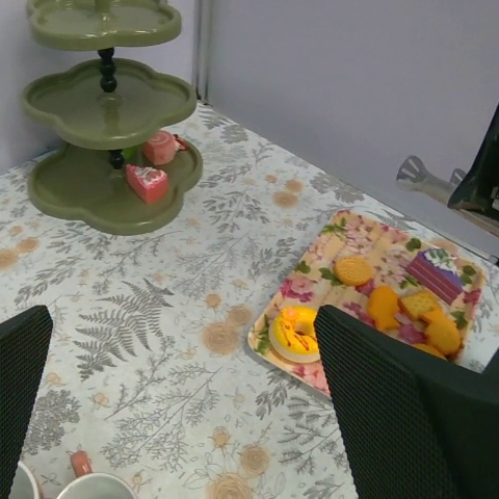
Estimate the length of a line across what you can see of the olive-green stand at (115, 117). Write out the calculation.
Actual size ≈ 20.5 cm
Edge pixels: (31, 117), (187, 117)
Size in the image = 187 - 31 = 156 px
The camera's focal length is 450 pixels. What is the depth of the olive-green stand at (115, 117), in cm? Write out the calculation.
Distance = focal length × actual size / size in the image = 450 × 20.5 / 156 = 59.1 cm
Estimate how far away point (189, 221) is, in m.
0.67
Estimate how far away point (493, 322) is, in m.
0.55
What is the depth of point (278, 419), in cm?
46.3
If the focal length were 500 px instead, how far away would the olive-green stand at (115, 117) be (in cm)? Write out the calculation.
Distance = focal length × actual size / size in the image = 500 × 20.5 / 156 = 65.7 cm
